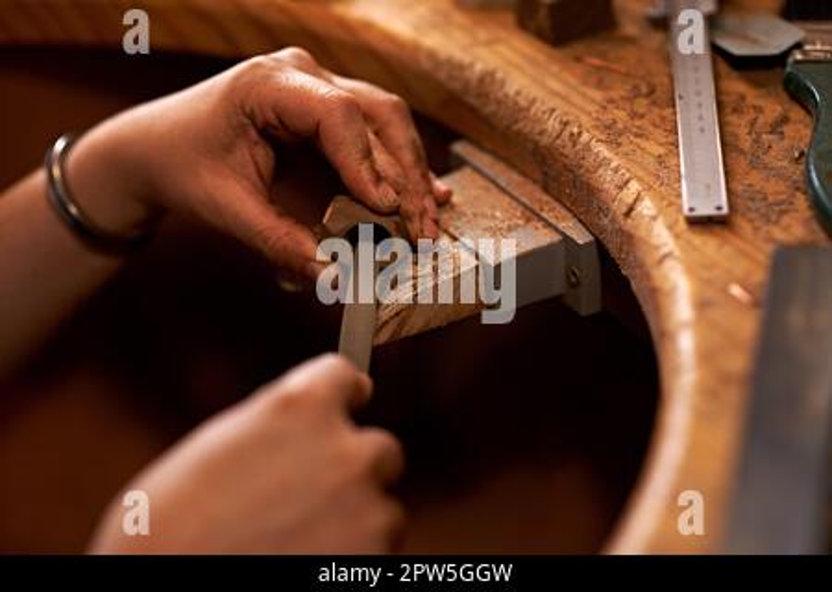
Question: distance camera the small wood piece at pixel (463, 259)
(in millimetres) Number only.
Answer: 743

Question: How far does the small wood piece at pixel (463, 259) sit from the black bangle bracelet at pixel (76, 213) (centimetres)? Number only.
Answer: 20.5

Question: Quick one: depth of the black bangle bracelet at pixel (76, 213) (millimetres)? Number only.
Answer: 839

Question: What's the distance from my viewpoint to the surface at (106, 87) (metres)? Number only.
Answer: 0.985

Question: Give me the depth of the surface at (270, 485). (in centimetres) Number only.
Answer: 60.0

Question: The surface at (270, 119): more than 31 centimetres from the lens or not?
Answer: Yes

